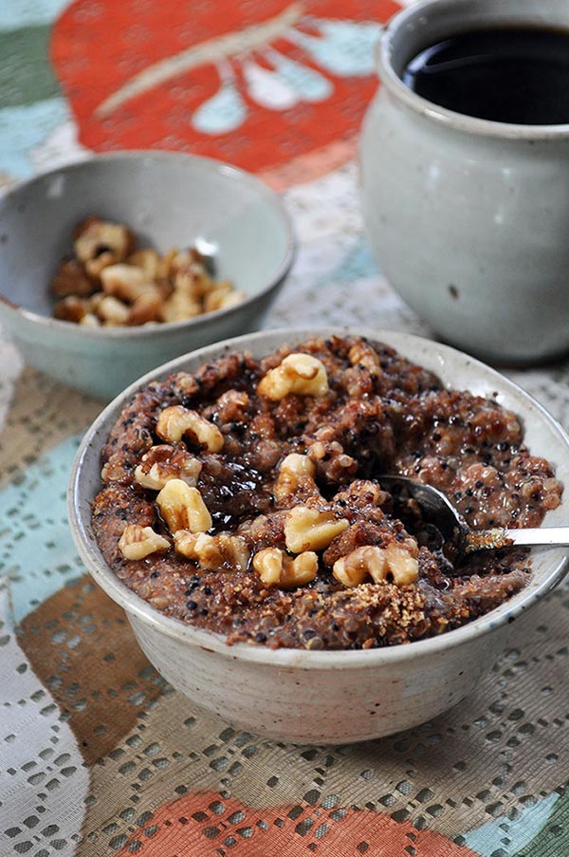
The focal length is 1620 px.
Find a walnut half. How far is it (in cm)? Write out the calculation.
Location: (379, 564)
Opposite edges: (332, 570), (416, 559)
Size in the image = sqrt((416 - 332)^2 + (570 - 559)^2) = 85 px
Real size: about 2.3 cm
Depth = focal length * real size / size in the image = 1620 * 2.3 / 85 = 43.8 cm
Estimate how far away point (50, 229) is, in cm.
64.4
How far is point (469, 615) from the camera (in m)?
0.436
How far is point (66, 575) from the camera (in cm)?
53.1
